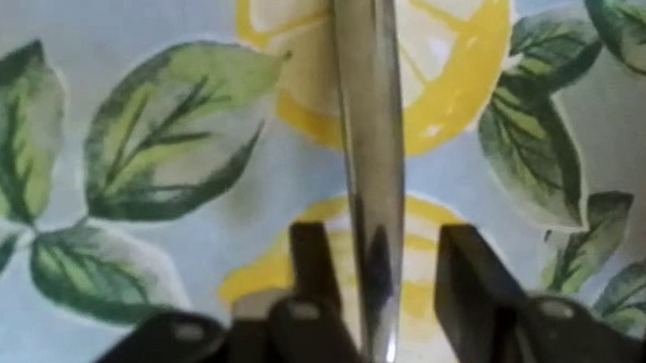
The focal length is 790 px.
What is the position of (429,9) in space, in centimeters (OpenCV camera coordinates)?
(2.6, -4.3, 20.2)

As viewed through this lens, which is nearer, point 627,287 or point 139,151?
point 139,151

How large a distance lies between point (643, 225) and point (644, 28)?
0.056 m

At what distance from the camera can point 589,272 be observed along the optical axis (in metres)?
0.229

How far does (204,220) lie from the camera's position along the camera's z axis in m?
0.178

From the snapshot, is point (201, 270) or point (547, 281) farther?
point (547, 281)

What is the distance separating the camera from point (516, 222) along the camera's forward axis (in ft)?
0.712

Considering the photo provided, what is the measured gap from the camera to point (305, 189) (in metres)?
0.189

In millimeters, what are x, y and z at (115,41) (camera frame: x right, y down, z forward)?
(-45, -30, 167)

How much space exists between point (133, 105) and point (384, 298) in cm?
7.2

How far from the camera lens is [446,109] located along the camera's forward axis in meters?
0.206

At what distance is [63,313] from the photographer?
16.3 cm

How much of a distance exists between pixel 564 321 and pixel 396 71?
0.082 meters

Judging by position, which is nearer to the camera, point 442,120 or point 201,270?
point 201,270

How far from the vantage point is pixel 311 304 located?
5.09 inches

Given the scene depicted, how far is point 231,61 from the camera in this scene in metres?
0.179

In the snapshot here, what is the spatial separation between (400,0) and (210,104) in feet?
0.184

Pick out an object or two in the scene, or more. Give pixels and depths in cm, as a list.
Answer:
- spoon (374, 117): 18.7 cm
